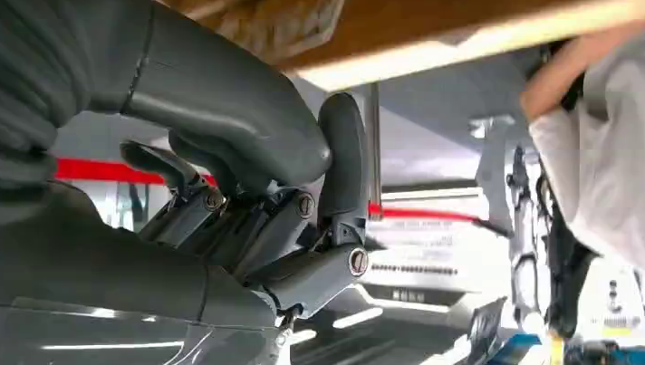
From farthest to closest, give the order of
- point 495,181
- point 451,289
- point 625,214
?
point 451,289, point 495,181, point 625,214

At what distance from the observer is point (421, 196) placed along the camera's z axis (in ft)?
23.90

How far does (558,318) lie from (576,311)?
0.09 m

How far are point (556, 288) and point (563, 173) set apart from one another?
46.61 inches

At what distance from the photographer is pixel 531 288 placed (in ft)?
5.46

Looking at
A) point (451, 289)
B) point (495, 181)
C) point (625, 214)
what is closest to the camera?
point (625, 214)

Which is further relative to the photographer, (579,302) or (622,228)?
(579,302)

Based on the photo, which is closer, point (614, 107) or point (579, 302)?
point (614, 107)

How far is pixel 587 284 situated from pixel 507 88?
1.47 m

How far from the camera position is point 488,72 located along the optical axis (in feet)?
7.66

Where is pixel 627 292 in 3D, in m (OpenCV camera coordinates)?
(1.231, 0.443, 1.545)

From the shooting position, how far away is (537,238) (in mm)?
1697

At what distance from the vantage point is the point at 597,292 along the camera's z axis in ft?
5.12

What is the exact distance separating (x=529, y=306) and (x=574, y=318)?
0.17 metres

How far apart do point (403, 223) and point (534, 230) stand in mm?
5985

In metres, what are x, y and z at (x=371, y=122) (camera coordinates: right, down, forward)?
(0.263, -0.320, 2.091)

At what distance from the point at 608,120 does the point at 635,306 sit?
4.140 feet

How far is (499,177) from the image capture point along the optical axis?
323.6cm

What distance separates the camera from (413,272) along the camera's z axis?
7.39 meters

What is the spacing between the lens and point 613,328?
1.54m

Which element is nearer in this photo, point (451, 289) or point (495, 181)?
point (495, 181)

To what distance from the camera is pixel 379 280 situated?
7.82 m

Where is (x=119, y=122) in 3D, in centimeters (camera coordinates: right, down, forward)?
(-180.4, -53.2, 349.6)
